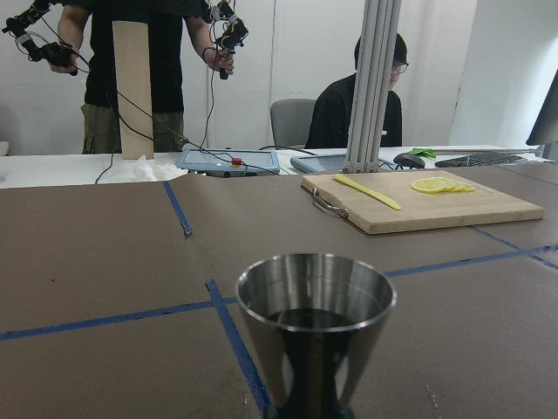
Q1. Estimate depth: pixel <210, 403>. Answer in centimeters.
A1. ~26.6 centimeters

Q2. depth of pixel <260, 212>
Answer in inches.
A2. ~23.9 inches

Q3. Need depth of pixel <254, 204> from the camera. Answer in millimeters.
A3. ~638 millimeters

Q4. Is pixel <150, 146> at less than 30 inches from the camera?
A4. no

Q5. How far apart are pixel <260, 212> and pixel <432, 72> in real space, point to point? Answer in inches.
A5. ~96.7 inches

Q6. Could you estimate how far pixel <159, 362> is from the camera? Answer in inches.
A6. ~11.8 inches

